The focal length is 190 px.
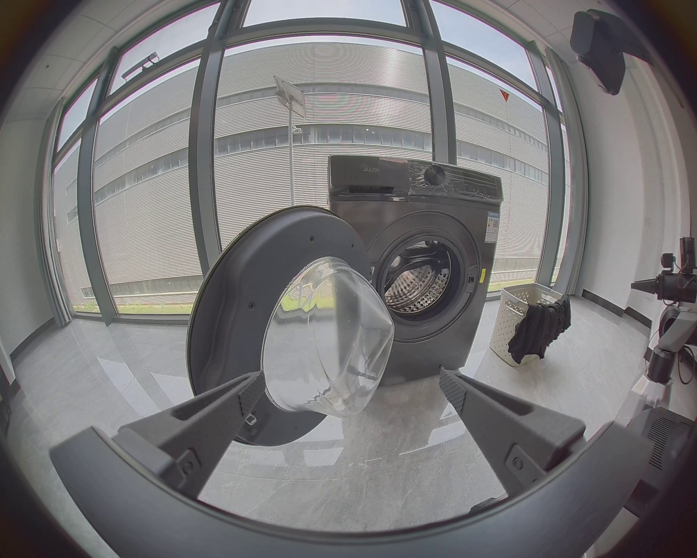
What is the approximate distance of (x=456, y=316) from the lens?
64.2 centimetres

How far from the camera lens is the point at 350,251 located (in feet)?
1.227

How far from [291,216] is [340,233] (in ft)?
0.364

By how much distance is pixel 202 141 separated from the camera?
0.748 meters

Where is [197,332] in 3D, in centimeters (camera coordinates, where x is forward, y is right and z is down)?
(15.9, -15.6, 5.6)

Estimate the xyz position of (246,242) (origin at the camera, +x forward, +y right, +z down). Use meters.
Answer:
(0.191, -0.112, -0.041)

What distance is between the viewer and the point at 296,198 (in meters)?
1.037

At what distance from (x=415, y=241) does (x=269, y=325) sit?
17.70 inches

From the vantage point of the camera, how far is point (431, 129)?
968 millimetres

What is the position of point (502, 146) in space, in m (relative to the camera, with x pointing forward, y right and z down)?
(1.004, 1.196, -1.029)

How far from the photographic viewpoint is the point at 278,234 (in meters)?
0.215

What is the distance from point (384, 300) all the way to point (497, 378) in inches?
27.81

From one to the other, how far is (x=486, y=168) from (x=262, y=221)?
1.574 m

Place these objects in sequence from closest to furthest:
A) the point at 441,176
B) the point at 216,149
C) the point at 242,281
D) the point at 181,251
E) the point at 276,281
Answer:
the point at 242,281 < the point at 276,281 < the point at 441,176 < the point at 216,149 < the point at 181,251

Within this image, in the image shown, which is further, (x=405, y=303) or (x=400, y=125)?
(x=400, y=125)

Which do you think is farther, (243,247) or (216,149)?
(216,149)

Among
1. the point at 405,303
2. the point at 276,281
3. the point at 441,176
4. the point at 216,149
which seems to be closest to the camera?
the point at 276,281

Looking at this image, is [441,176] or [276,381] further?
[441,176]

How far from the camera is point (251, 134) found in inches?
34.26

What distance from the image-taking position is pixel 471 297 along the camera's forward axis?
2.036ft

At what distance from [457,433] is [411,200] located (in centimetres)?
77.9

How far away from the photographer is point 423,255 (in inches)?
23.21

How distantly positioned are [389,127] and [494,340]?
53.78 inches
